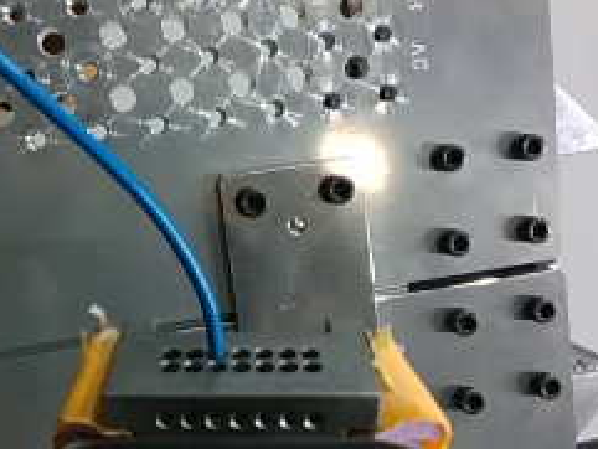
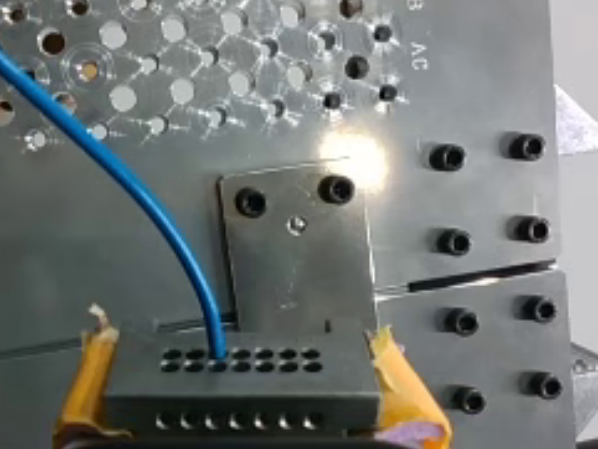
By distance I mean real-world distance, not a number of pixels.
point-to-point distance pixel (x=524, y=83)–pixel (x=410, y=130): 4.4 cm
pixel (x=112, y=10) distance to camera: 24.0 cm
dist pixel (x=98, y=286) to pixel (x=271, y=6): 11.1 cm
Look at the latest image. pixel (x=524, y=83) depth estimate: 27.6 cm
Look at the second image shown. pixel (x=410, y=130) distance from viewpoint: 26.8 cm
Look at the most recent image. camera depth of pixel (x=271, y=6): 25.2 cm
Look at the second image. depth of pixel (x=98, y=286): 24.8 cm
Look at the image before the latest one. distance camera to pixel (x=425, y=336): 27.8 cm
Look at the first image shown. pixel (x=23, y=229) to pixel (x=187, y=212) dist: 5.5 cm
